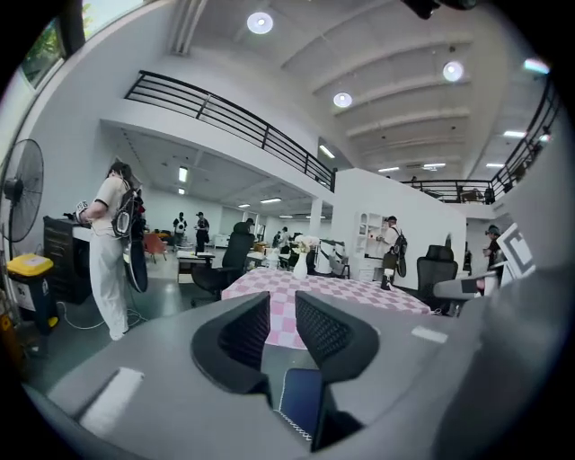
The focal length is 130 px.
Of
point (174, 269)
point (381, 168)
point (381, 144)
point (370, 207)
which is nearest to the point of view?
point (174, 269)

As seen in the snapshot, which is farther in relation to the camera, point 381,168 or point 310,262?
point 381,168

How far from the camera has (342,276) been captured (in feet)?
7.79

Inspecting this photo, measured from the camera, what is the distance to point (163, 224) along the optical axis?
12.097 ft

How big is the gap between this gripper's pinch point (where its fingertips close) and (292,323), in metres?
0.59

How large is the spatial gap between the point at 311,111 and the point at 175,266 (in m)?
5.66

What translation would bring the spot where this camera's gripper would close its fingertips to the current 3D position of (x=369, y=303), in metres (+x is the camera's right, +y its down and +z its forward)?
(0.483, 0.353, 0.497)

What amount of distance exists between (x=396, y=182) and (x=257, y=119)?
3.63 meters

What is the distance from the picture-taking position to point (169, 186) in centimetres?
364.2

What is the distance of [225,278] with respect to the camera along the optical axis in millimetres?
1345

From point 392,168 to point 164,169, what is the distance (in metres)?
8.01

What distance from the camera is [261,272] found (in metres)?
0.98

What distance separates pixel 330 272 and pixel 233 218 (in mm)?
4124

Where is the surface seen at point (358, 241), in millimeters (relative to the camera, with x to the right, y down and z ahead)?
(1817, 275, 2890)

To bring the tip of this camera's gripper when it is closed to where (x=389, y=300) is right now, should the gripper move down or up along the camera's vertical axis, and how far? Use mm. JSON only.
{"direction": "down", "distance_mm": 374}

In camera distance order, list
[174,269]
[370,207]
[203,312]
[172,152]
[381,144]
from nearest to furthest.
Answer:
1. [203,312]
2. [172,152]
3. [174,269]
4. [370,207]
5. [381,144]

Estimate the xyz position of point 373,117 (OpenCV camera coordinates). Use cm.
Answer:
(311.0, -377.1, 318.0)

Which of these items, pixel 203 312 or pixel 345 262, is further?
pixel 345 262

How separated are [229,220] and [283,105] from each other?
14.047 ft

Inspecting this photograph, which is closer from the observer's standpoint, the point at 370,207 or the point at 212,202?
the point at 370,207

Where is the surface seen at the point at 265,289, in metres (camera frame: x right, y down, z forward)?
(-0.081, 0.327, 0.691)

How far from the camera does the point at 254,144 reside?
7.743 ft

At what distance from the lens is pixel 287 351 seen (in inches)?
22.40

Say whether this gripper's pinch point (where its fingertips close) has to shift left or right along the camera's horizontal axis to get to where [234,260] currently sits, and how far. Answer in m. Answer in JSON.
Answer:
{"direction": "left", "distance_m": 0.562}

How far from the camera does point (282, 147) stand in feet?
9.13

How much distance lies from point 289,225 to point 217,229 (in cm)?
286.7

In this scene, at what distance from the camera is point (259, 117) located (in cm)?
238.7
